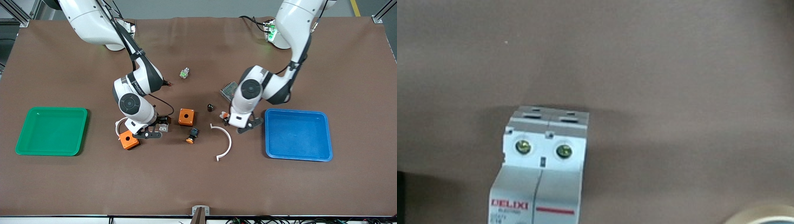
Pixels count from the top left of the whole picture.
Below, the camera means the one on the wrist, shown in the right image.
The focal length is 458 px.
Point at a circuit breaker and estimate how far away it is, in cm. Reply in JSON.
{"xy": [538, 203], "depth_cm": 17.8}
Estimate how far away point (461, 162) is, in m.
0.246
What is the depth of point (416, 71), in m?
0.235
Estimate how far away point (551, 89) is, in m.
0.234
